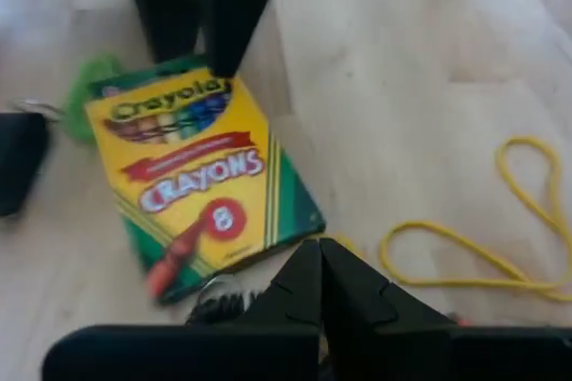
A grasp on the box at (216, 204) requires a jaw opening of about 69 millimetres.
